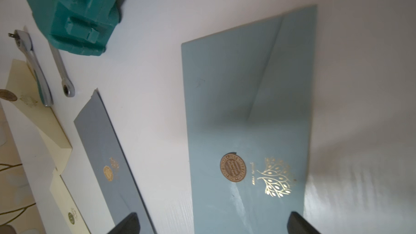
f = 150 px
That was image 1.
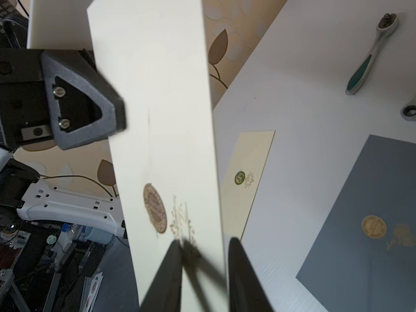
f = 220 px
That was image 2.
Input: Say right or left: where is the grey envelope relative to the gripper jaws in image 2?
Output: Right.
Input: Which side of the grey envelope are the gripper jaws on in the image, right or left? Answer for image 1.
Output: Right.
